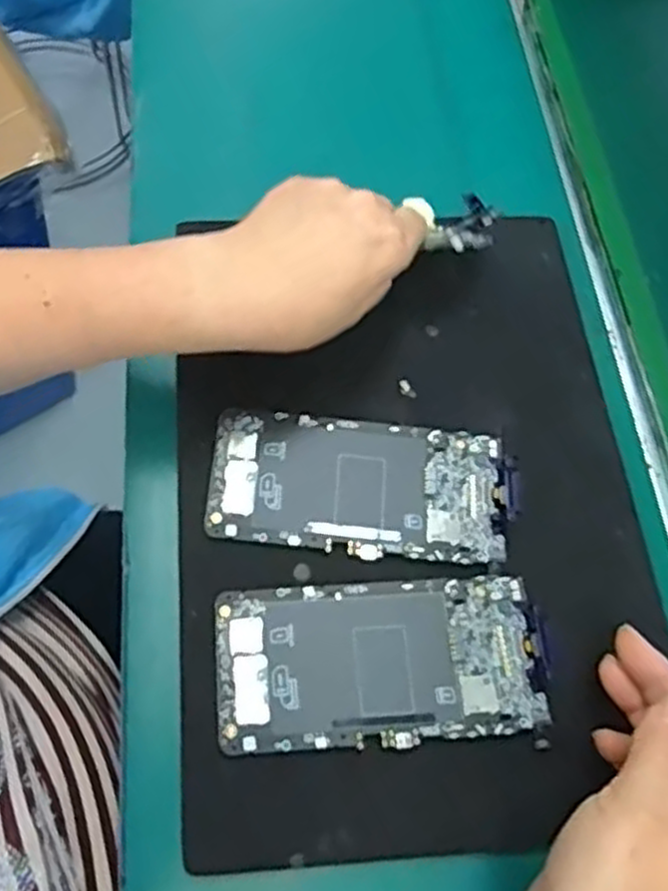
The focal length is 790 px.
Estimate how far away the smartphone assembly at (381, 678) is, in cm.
38.9
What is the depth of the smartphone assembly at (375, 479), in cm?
43.0
